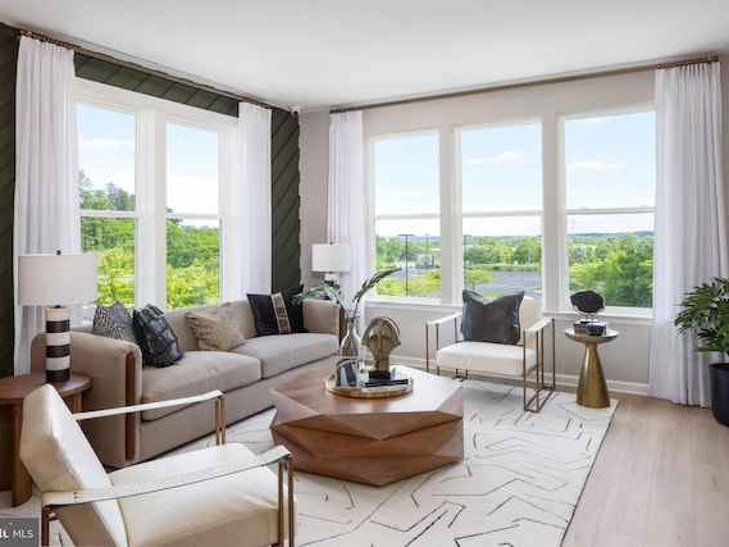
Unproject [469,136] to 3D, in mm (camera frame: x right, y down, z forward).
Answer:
(1055, -1377, 5295)

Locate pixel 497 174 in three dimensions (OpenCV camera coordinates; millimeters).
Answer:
(1304, -966, 5160)

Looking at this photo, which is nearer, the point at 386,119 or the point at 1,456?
the point at 1,456

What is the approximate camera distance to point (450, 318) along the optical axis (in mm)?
4679

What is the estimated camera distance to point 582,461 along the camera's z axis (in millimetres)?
3121

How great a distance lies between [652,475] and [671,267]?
192 cm

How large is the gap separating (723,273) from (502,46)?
7.87 ft

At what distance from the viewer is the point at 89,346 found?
10.2 ft

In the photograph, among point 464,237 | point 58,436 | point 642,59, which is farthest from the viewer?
point 464,237

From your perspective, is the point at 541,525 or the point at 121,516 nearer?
the point at 121,516

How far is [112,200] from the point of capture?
4.22 meters

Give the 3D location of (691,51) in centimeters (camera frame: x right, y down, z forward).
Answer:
(250, -170, 405)

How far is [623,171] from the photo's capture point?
465 centimetres

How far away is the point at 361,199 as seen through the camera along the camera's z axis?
560cm

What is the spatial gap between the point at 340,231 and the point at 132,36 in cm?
270

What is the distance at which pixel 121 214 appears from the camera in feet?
14.0

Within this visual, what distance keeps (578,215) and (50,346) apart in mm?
4261

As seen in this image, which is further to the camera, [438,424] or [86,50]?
[86,50]

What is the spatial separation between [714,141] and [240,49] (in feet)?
12.1

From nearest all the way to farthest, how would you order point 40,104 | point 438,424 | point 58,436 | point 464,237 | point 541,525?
point 58,436 < point 541,525 < point 438,424 < point 40,104 < point 464,237

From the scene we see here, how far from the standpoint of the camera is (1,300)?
3.41m

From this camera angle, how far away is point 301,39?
3762 millimetres

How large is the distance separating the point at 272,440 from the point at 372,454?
36.9 inches
